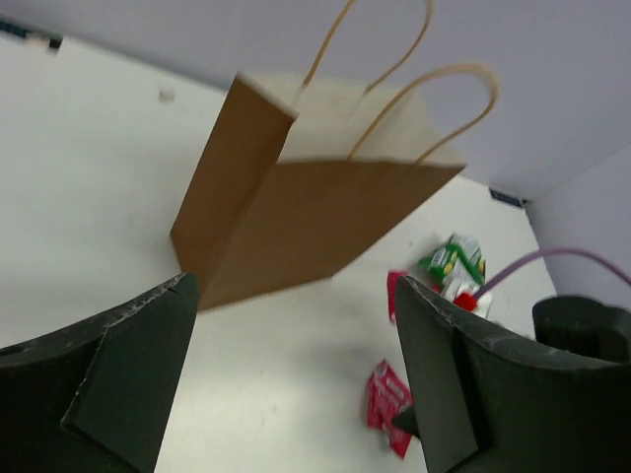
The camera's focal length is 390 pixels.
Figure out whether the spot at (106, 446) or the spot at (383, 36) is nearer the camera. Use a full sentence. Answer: In this photo, of the spot at (383, 36) and the spot at (106, 446), the one closer to the camera is the spot at (106, 446).
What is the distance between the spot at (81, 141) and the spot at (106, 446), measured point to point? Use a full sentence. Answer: The distance of the spot at (81, 141) from the spot at (106, 446) is about 51.0cm.
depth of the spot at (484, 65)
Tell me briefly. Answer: From the lens, the spot at (484, 65) is about 63.0cm away.
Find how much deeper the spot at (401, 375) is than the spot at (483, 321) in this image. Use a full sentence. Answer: Relative to the camera, the spot at (401, 375) is deeper than the spot at (483, 321) by 44.9cm.
